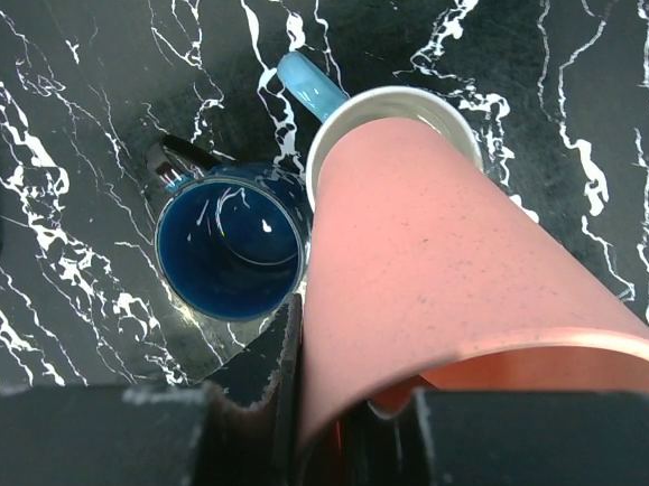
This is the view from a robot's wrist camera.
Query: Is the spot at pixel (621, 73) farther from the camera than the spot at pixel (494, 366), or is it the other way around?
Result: spot at pixel (621, 73)
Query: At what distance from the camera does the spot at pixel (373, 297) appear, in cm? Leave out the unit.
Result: 8.2
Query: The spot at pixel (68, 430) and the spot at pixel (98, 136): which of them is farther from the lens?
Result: spot at pixel (98, 136)
